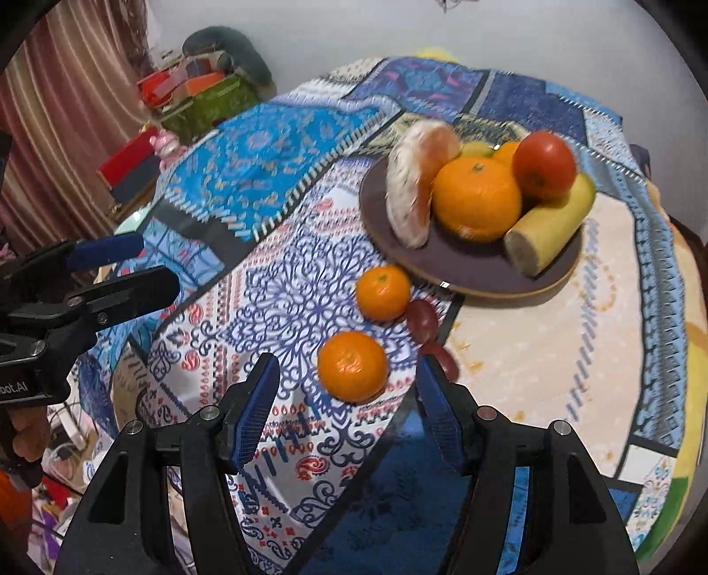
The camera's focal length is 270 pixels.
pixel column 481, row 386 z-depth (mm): 132
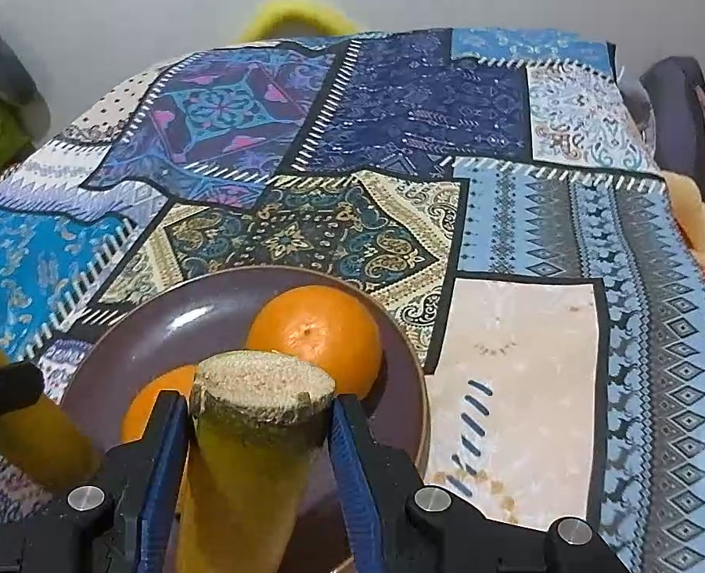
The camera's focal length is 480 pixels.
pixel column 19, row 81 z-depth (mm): 1176
